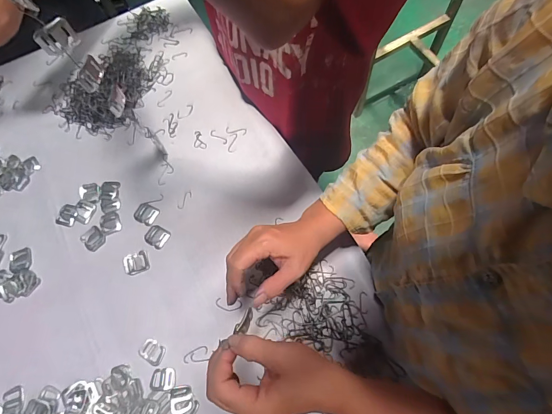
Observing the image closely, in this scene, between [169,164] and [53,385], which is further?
[169,164]

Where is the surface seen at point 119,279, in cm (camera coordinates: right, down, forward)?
(-23.1, 10.7, 50.8)

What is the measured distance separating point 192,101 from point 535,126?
537 millimetres

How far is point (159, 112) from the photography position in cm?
61.7

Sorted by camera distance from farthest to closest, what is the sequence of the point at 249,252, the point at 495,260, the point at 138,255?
the point at 138,255
the point at 249,252
the point at 495,260

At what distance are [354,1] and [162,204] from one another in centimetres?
42.7

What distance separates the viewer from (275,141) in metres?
0.579

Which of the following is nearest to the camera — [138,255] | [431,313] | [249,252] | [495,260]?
[495,260]

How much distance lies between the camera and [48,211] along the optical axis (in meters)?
0.565

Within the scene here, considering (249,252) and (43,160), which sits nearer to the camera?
(249,252)

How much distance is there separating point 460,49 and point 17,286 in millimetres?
639

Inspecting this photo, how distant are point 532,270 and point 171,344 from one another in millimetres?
429

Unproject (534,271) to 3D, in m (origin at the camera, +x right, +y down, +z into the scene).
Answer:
(0.163, 0.040, 0.210)

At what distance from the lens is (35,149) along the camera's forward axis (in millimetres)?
604

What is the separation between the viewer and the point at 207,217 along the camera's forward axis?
532mm

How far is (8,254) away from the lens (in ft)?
1.751

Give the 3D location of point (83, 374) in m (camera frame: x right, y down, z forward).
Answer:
(-0.258, 0.224, 0.464)

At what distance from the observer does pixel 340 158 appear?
1.981 ft

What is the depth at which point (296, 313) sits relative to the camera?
475 millimetres

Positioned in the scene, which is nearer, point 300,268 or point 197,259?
point 300,268

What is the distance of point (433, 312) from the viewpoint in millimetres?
281

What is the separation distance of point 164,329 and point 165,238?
133mm

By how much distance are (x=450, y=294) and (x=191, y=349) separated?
1.139 ft
